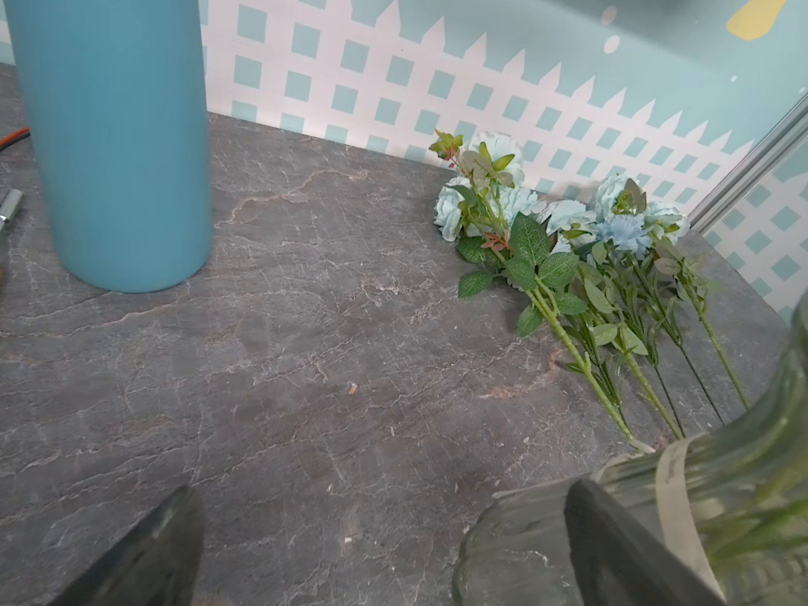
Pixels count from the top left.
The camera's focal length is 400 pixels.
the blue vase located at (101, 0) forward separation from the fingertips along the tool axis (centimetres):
13.7
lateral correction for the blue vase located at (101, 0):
left
